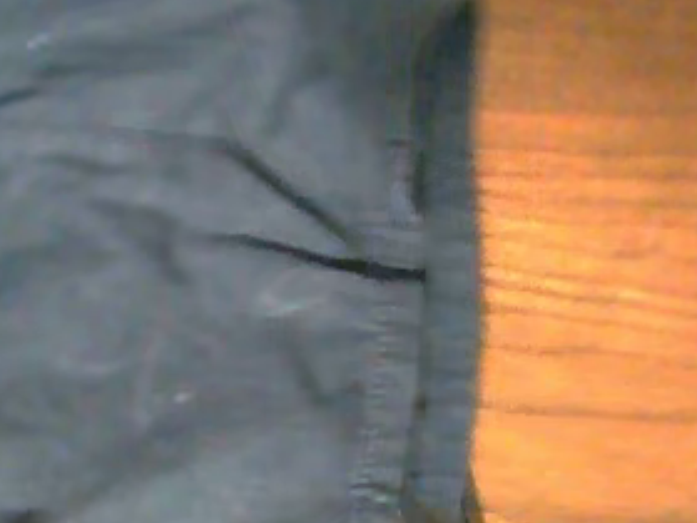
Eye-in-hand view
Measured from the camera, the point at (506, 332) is 25 centimetres away.
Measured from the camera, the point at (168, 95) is 23 centimetres away.
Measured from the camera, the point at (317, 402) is 24 centimetres away.
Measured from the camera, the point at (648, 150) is 25 centimetres away.
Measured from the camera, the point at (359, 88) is 24 centimetres away.
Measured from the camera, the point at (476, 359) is 24 centimetres away.
